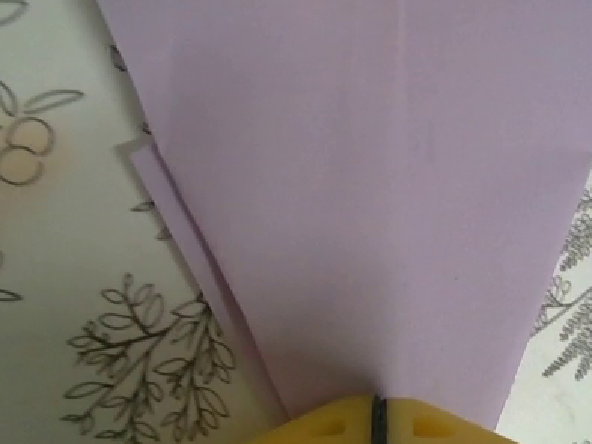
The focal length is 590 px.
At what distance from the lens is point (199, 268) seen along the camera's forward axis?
8.5 cm

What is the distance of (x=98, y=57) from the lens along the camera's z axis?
0.261 feet

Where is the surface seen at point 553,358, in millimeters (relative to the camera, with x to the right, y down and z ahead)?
(48, 26, 106)

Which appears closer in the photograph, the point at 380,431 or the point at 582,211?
the point at 380,431

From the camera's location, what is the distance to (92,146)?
0.080 m

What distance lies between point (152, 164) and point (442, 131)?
1.79 inches

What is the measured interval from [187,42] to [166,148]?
0.015 meters

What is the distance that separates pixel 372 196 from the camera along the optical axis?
9.1cm

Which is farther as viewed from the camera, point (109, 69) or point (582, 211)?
point (582, 211)

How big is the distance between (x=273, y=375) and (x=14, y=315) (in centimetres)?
3.6

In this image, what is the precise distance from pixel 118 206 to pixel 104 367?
0.072ft

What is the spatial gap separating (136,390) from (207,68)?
0.149ft

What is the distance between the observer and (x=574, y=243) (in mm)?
105

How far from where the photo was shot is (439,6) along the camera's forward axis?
3.65 inches

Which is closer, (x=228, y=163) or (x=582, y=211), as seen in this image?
(x=228, y=163)

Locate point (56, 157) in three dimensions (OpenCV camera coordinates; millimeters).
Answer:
(-30, -8, 79)

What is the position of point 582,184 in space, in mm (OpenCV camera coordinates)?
(54, -7, 105)

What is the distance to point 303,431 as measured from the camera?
0.261 feet

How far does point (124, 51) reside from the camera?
8.0 cm

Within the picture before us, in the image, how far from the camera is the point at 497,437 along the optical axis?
7.4 cm

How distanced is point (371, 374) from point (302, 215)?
0.028m
